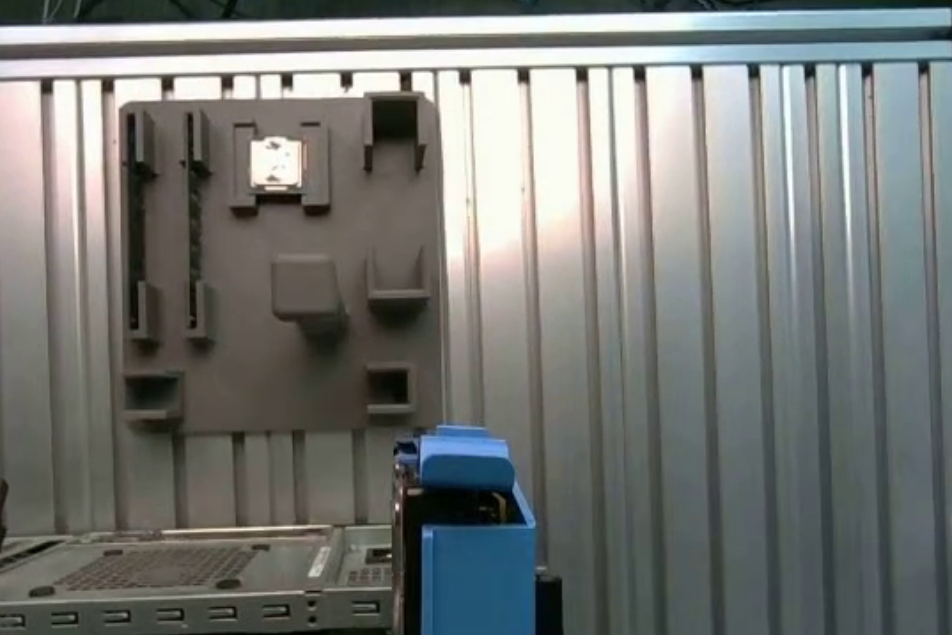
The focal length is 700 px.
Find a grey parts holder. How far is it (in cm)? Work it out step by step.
Pixel: (282, 219)
Endpoints: (277, 102), (283, 430)
Apparent size = sqrt((283 - 277)**2 + (430 - 102)**2) = 328 px
Physical size ~ 21.5 cm
Depth = focal length * physical size / apparent size = 700 * 21.5 / 328 = 45.9 cm
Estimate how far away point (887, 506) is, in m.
0.480
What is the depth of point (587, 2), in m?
1.318
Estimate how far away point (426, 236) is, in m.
0.462
